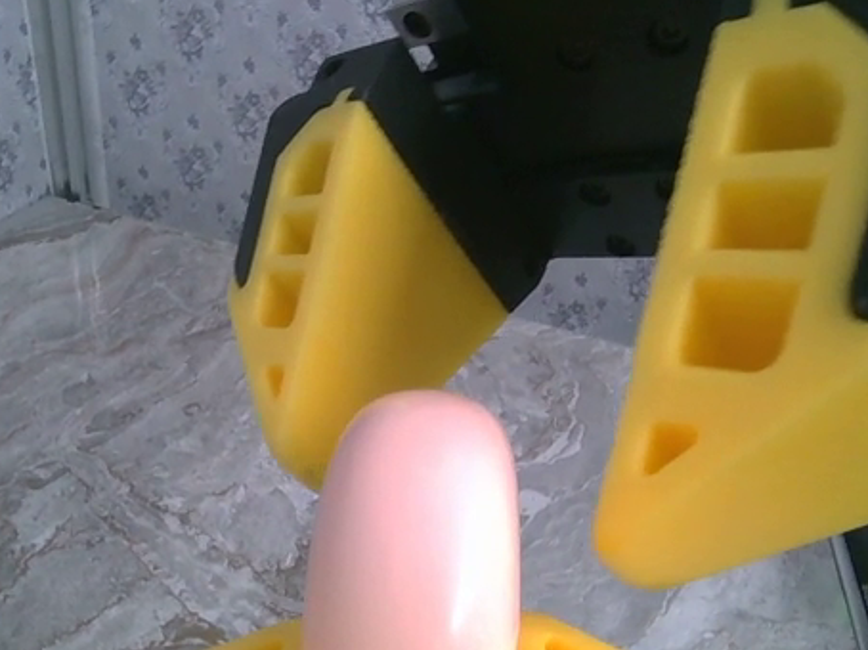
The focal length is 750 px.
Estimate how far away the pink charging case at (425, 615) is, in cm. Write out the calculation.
Actual size ~ 1.9 cm
Edges: (304, 615), (519, 615)
Size in the image = 519 - 304 = 215 px
Distance = focal length * actual size / size in the image = 750 * 1.9 / 215 = 6.6 cm
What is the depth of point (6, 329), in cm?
55.5
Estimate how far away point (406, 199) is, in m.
0.128
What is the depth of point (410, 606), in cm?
6.3
